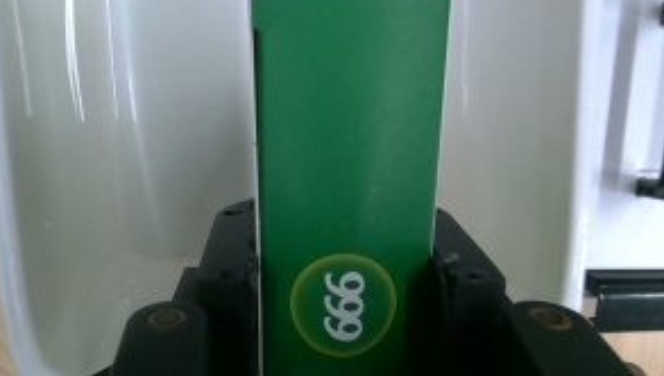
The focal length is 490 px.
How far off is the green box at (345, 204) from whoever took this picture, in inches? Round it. 3 in
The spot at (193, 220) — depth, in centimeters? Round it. 25 cm
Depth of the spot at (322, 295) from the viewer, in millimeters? 82 mm
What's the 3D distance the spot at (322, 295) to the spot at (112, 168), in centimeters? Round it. 19 cm
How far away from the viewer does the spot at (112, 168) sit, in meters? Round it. 0.24 m
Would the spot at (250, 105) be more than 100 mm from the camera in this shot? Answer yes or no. yes
